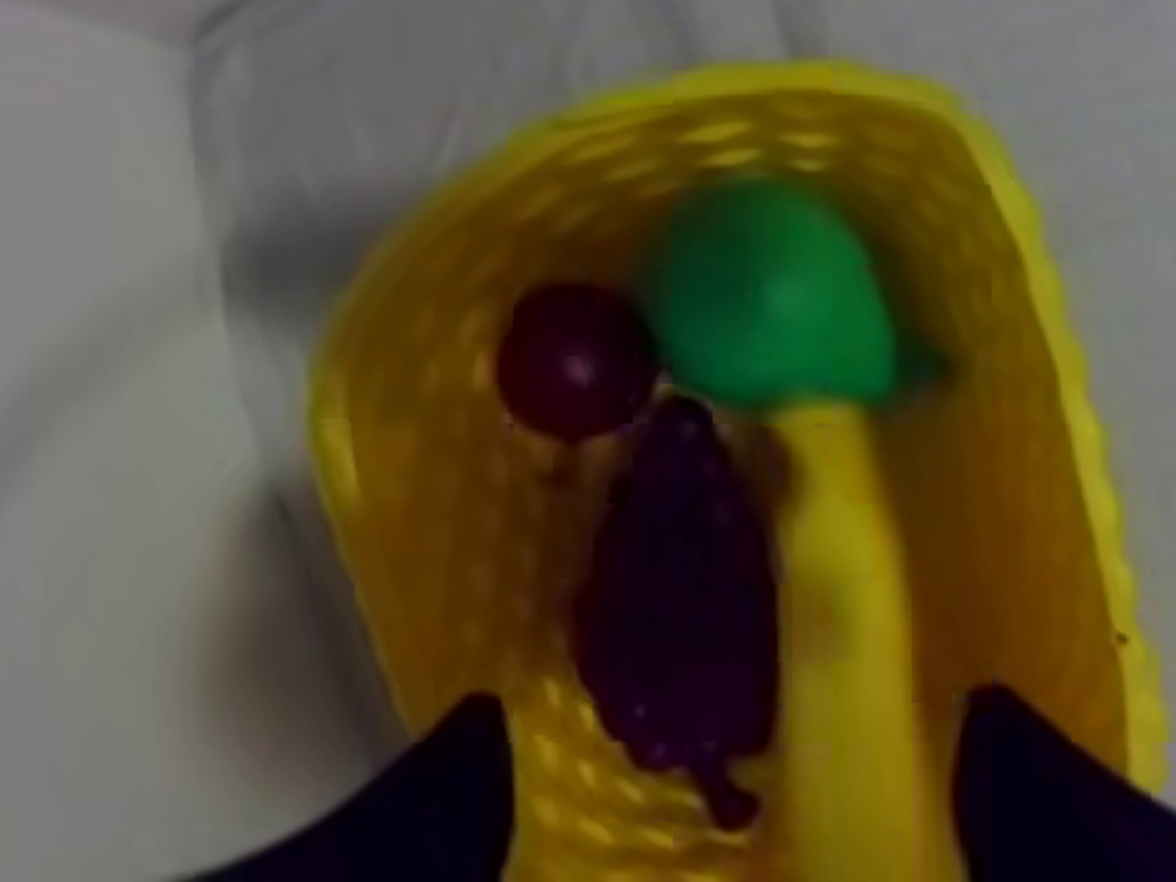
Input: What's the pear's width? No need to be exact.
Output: 3 inches
